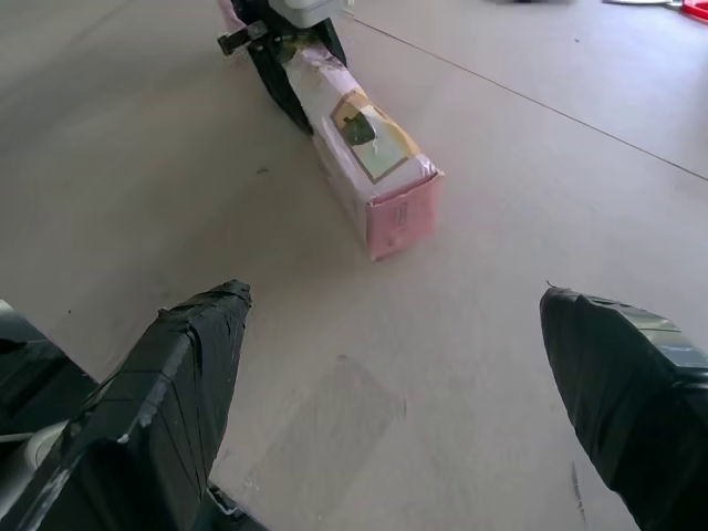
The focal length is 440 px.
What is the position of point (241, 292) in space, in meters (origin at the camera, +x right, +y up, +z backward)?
(-0.024, -0.006, -0.098)

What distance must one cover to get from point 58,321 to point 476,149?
295 mm

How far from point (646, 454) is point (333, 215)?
0.23 meters

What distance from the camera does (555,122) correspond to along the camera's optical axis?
13.14 inches

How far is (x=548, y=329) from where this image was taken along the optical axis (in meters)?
0.10

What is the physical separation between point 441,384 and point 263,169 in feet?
0.60

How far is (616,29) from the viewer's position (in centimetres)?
39.3

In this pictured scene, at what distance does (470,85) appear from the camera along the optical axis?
35.3cm

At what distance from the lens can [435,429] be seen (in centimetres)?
22.0

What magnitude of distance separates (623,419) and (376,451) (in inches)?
6.42

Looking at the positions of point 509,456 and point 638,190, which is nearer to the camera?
point 509,456

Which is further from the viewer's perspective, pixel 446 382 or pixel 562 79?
pixel 562 79

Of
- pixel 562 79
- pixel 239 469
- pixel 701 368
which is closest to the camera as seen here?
pixel 701 368

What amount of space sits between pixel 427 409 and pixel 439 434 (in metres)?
0.01

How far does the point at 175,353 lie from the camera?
67 mm

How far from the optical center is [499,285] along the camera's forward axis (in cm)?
26.1

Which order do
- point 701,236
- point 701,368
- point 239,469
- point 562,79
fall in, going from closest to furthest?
1. point 701,368
2. point 239,469
3. point 701,236
4. point 562,79

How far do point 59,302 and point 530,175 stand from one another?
1.038 feet

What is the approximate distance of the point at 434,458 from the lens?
0.701 ft

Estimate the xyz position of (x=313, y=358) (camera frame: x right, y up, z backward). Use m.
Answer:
(-0.019, -0.050, -0.239)

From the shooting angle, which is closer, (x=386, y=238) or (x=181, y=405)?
(x=181, y=405)

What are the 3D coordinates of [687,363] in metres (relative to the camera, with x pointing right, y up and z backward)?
(0.050, -0.014, -0.064)

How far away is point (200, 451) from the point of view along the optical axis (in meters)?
0.07
